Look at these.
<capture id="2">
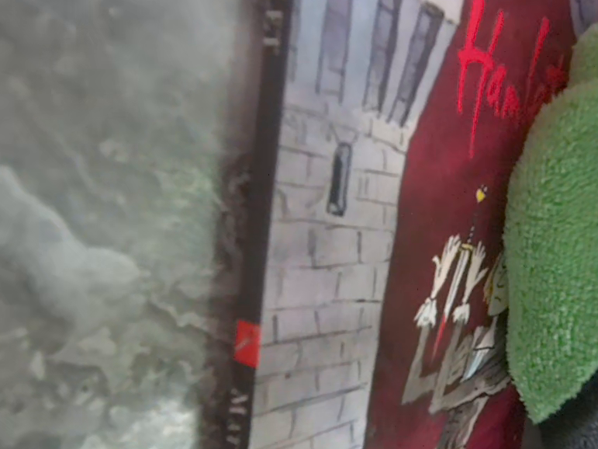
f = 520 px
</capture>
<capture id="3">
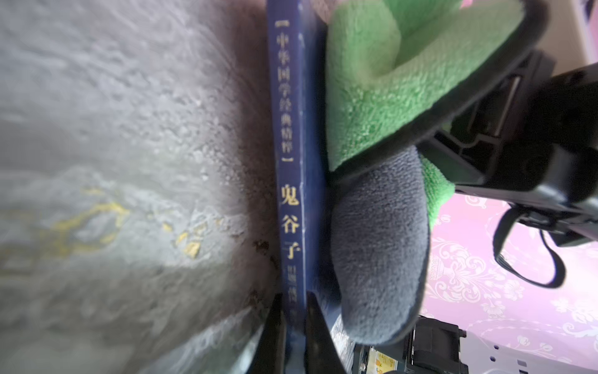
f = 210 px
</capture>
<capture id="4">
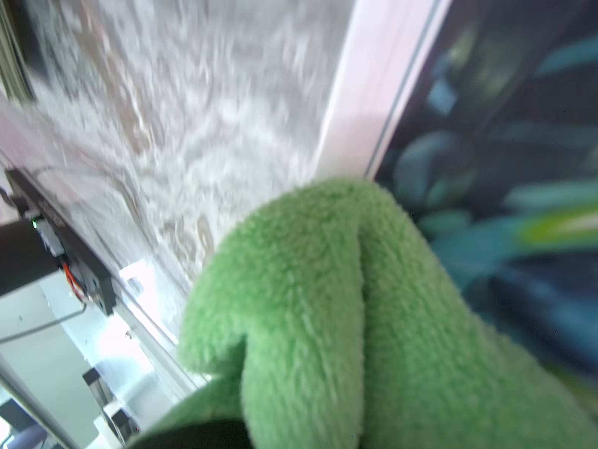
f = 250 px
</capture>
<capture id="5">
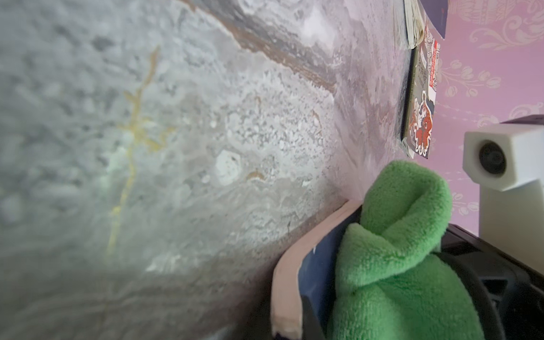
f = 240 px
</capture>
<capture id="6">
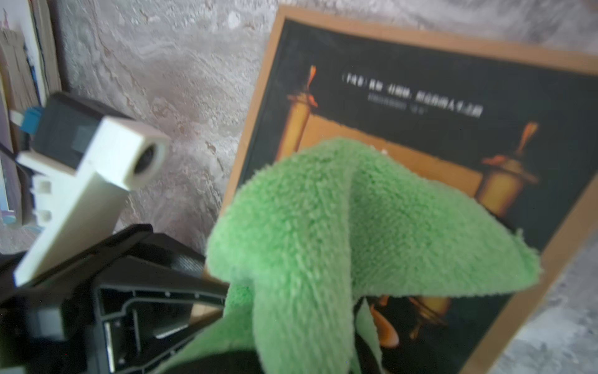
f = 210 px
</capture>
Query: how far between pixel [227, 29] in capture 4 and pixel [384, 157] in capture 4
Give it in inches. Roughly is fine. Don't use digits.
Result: two inches
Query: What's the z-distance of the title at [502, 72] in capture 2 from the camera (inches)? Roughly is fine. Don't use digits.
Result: five inches
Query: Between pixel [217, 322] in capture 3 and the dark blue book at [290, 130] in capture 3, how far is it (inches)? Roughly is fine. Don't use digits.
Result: three inches
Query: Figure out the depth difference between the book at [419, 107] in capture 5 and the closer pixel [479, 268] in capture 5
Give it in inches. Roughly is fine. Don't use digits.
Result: twelve inches
